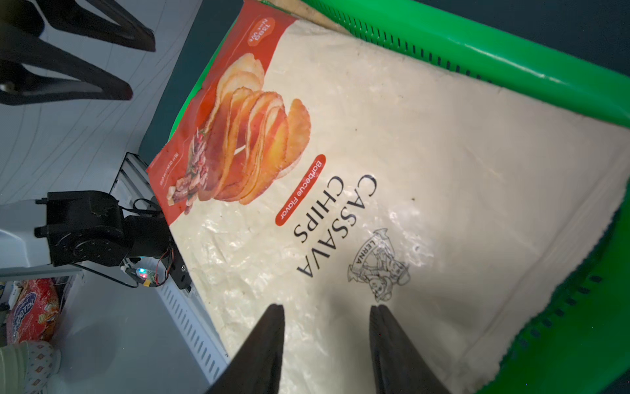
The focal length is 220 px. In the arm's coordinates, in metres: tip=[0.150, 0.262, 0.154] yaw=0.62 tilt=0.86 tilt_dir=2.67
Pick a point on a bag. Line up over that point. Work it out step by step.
Bag: at (357, 178)
Spot straight below the gripper: (351, 304)
Error right in the image ≈ 0.009 m
Error up in the image ≈ 0.065 m
Image right, in the arm's axes = (cos(yaw), sin(yaw)) = (cos(0.62), sin(0.62)) = (0.814, 0.581)
Image up, in the arm's axes = (-sin(yaw), cos(yaw)) = (-0.581, 0.814)
Move = error right × image right + error up × image up = 0.009 × (0.814, 0.581) + 0.065 × (-0.581, 0.814) = (-0.030, 0.058) m
Goal = tip + move = (0.150, 0.262) + (-0.030, 0.058) = (0.120, 0.320) m
Distance to move = √((-0.030)² + 0.058²) = 0.065 m
Lined up before moving (within 0.02 m)? 0.065 ≥ 0.02, so no
